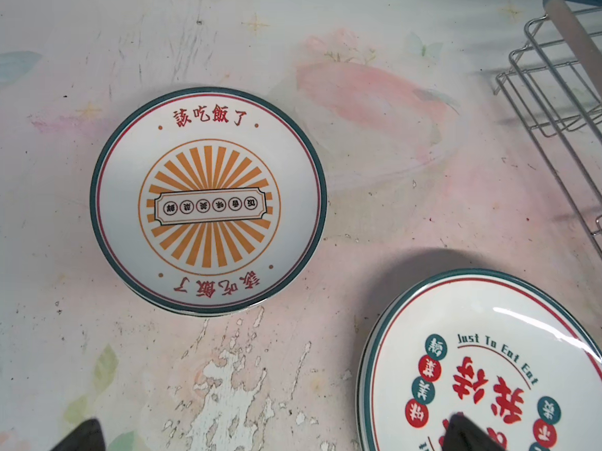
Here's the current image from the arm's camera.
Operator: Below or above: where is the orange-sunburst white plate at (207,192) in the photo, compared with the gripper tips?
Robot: above
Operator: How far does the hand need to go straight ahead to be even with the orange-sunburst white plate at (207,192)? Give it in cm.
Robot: 20.5 cm
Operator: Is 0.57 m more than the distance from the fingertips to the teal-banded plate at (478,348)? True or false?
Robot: true
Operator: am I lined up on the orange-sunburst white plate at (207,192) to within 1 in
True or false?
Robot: false
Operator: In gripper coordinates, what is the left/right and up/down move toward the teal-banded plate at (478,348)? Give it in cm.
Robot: right 17.4 cm / down 12.1 cm
